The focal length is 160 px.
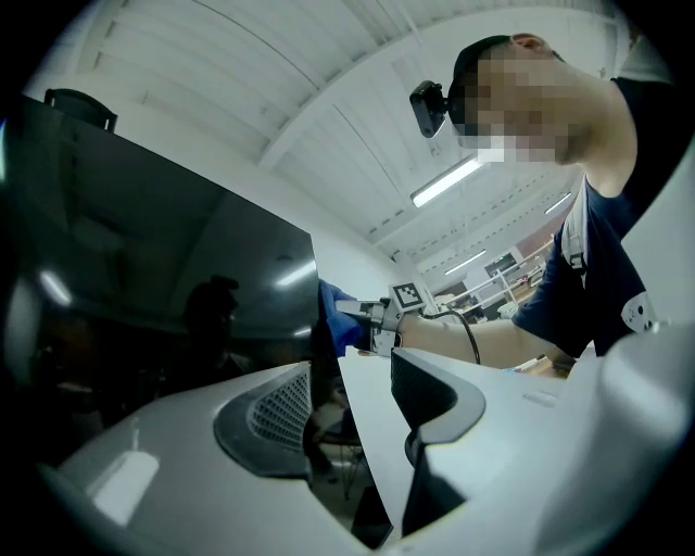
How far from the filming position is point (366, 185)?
1.665 m

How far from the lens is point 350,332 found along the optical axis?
0.311 metres

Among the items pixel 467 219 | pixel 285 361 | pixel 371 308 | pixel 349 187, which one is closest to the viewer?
pixel 285 361

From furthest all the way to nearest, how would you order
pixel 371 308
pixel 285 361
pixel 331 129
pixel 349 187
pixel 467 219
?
pixel 467 219, pixel 349 187, pixel 331 129, pixel 371 308, pixel 285 361

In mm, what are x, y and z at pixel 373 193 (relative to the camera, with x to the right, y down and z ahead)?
(259, -940, 1792)

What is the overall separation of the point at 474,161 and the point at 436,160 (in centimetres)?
49.1

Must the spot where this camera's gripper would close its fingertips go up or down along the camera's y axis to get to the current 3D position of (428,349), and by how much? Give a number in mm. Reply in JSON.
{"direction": "down", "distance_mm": 90}

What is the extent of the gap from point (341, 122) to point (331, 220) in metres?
0.933

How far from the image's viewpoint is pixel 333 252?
141.1 cm

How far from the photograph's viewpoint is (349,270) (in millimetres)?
1478

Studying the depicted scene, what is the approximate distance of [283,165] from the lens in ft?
4.050

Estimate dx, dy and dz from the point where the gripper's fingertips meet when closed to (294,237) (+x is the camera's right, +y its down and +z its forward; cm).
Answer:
(-13.1, -13.6, 23.8)

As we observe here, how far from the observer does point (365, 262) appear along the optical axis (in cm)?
190.6

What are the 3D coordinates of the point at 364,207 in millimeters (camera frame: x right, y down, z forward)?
(169, -830, 1960)

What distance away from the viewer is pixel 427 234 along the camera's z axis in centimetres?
284.4

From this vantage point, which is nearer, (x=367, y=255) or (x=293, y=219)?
(x=293, y=219)

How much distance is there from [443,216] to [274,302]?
9.848 feet

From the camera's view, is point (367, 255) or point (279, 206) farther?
point (367, 255)

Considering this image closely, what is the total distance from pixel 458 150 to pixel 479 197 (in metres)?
1.238

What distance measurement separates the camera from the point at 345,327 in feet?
0.998

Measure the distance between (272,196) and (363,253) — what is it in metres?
1.224

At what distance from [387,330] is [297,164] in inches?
61.13

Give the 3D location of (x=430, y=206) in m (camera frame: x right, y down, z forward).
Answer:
(1.050, -0.891, 1.953)

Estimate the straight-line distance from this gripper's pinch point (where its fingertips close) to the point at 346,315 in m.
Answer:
0.218

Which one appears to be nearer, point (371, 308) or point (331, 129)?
point (371, 308)

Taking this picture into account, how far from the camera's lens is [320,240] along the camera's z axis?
1.333 metres

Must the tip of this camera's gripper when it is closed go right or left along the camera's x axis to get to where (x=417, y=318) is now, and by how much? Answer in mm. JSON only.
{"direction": "right", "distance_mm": 124}
